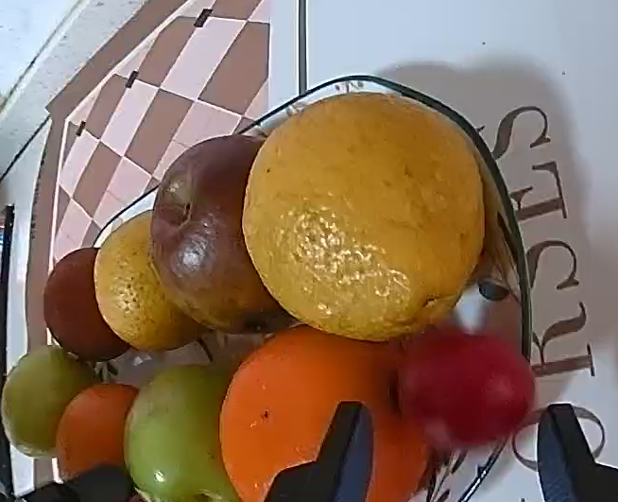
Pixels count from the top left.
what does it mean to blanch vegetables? Boil briefly, then chill in ice water
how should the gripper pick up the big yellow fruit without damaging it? Open wide, close gently around its middle, and lift slowly so the skin doesn't get bruised.
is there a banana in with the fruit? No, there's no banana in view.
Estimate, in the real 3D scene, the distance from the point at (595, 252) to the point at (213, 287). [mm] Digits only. 113
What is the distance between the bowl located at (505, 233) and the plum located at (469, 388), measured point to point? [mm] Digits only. 40
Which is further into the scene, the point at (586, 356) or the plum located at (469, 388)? point at (586, 356)
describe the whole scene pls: Round fruits in yellow, orange, green and red are piled in a clear glass dish. The dish sits on a white surface with printed brown lettering, next to a pink and brown checkered pattern. Dark gripper tips show at the bottom edge.
